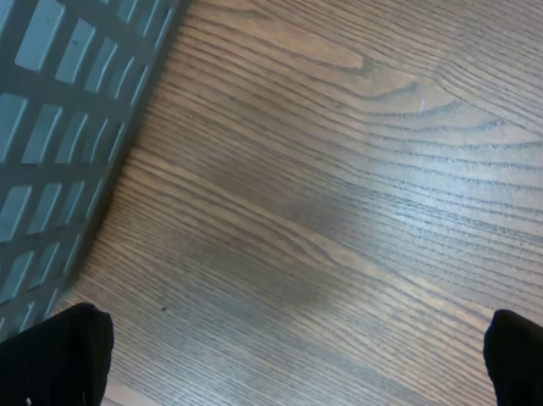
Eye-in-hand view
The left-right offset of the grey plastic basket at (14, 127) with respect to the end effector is 0.10 metres to the left.
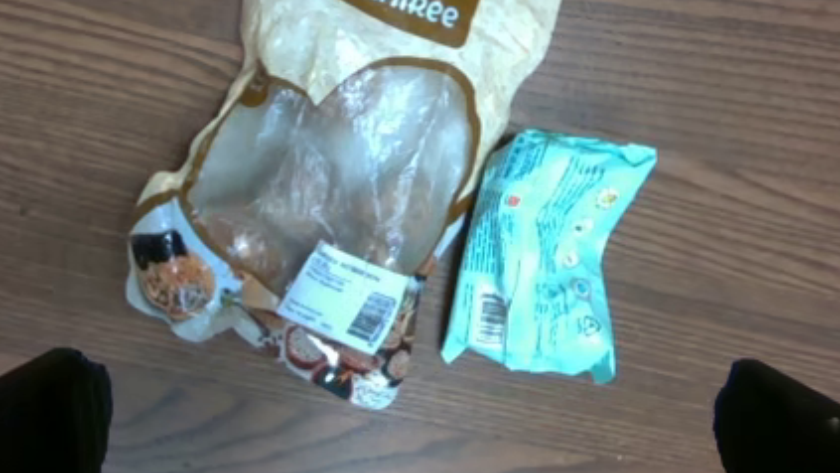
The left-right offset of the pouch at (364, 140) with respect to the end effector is 0.02 metres to the left.
